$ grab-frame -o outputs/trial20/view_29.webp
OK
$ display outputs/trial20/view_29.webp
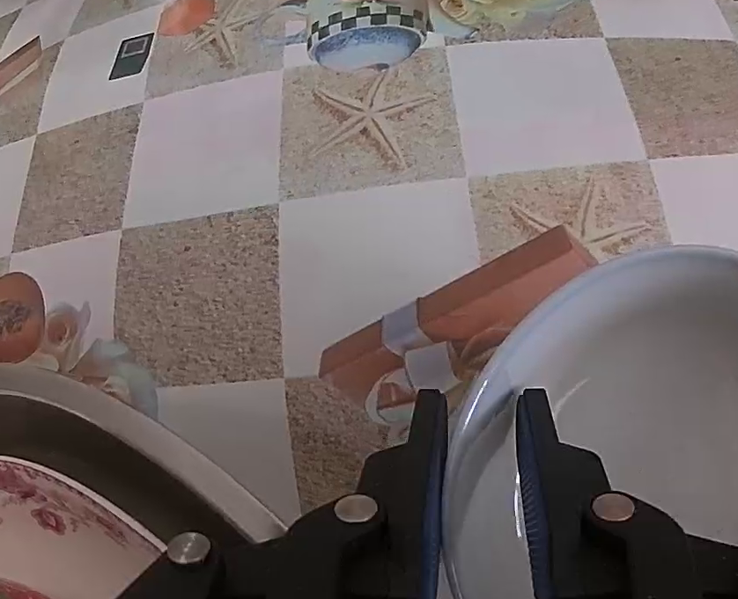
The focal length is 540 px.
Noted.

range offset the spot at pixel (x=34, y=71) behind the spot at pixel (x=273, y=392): 2.7 inches
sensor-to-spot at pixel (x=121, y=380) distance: 7.1 inches
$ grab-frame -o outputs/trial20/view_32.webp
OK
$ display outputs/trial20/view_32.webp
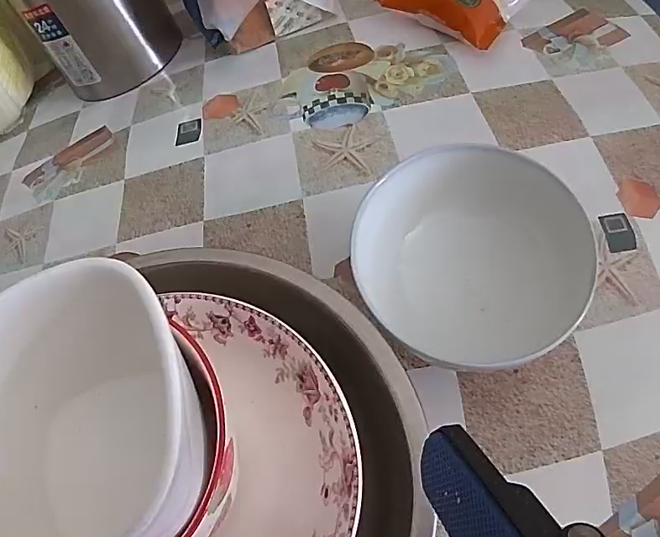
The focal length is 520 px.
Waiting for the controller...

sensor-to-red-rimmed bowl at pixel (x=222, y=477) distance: 6.2 inches
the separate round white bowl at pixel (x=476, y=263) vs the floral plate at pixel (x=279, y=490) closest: The floral plate
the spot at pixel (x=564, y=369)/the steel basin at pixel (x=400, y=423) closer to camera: The steel basin at pixel (x=400, y=423)
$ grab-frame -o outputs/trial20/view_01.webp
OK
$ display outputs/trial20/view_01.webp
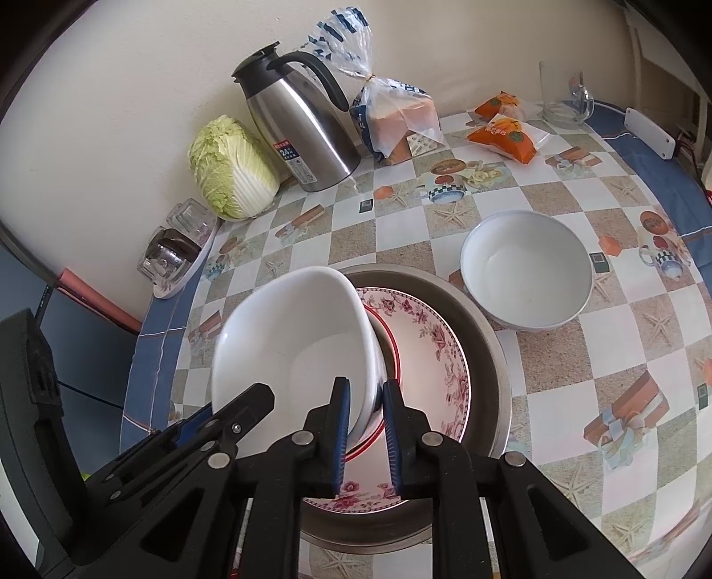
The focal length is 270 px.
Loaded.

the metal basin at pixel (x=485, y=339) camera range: 6.8 inches
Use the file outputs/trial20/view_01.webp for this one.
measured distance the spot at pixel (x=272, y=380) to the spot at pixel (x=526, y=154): 15.8 inches
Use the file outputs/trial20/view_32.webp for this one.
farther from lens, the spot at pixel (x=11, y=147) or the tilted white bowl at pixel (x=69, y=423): The spot at pixel (x=11, y=147)
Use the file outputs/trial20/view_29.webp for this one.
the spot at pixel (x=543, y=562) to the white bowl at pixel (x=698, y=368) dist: 3.3 inches
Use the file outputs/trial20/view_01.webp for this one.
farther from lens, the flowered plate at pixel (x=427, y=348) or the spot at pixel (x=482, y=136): The spot at pixel (x=482, y=136)
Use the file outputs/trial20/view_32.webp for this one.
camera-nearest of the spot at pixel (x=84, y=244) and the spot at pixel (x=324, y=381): The spot at pixel (x=324, y=381)
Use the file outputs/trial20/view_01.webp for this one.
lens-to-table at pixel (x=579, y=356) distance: 7.2 inches
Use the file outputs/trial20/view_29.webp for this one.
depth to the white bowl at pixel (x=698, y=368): 4.9 inches
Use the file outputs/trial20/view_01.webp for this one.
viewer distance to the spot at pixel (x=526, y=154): 10.8 inches
